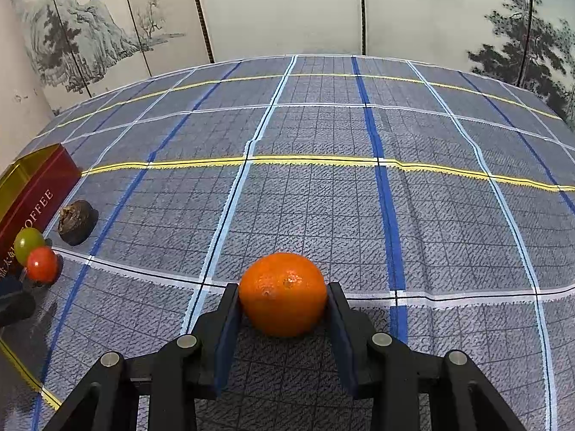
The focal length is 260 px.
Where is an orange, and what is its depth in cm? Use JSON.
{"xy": [283, 294], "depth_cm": 9.9}
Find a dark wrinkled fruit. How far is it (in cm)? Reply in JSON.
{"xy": [77, 217], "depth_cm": 16.5}
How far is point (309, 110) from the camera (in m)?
0.26
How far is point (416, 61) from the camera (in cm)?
37.3
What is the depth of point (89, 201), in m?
0.21
